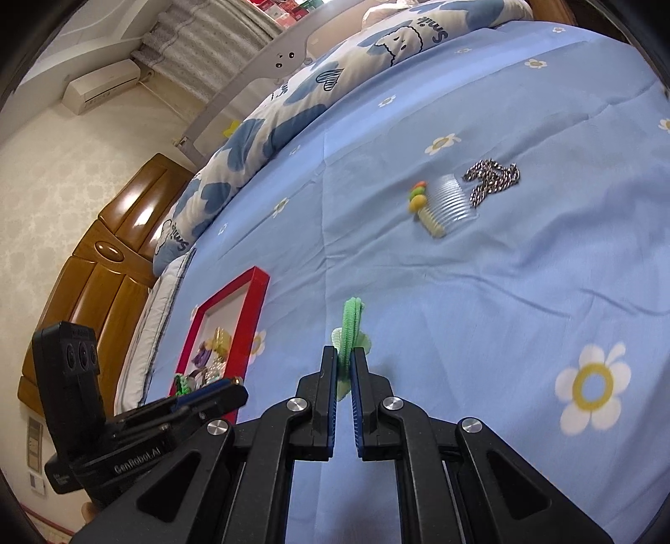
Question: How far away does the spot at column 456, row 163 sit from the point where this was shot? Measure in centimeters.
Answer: Its depth is about 23.4 centimeters.

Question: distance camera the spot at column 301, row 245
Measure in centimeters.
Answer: Roughly 35.3 centimeters from the viewpoint.

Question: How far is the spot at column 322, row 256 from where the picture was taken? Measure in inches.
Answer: Estimated at 12.0 inches.

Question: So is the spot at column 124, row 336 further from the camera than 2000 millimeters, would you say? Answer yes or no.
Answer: No

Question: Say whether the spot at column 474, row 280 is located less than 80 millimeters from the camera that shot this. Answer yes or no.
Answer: No

